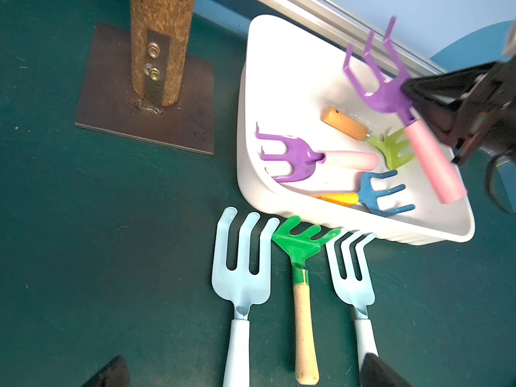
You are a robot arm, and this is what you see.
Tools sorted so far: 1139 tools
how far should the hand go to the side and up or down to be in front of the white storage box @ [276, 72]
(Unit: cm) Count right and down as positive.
4.5, -11.4
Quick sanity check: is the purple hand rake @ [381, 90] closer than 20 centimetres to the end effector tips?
no
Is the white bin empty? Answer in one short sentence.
No, there are hand tools lying inside it.
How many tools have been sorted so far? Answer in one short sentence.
So far, 1139 tools have been sorted.
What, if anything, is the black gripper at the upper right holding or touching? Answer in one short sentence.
It is holding a purple hand rake with a pink handle.
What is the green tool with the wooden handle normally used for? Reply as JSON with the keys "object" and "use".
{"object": "green hand rake", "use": "loosening and raking soil in a garden"}
